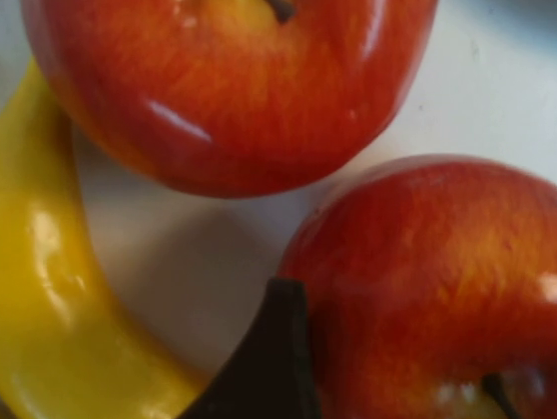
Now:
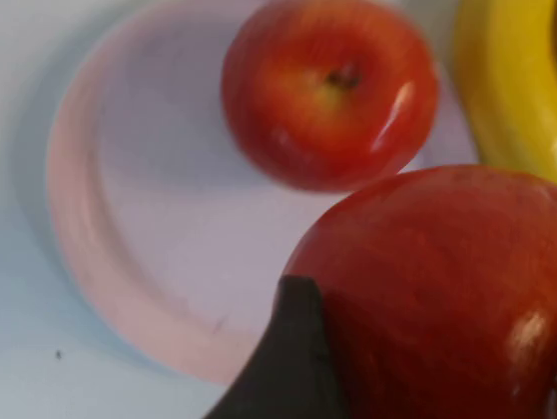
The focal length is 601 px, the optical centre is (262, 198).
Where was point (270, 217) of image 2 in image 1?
out of view
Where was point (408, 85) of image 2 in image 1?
out of view
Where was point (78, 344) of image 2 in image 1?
out of view
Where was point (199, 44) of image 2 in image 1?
out of view
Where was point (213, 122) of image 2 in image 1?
out of view
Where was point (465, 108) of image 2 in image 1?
out of view
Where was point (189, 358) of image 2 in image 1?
out of view
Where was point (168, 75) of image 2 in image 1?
out of view
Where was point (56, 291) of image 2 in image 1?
out of view
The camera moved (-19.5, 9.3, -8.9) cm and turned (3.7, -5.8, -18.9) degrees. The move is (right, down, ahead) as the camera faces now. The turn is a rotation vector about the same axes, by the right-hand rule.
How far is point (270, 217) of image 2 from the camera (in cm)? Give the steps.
Same point in image 1: out of view, so can't triangulate
Depth ≈ 28.6 cm
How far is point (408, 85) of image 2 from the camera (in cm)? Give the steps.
Same point in image 1: out of view, so can't triangulate
Depth ≈ 21.0 cm
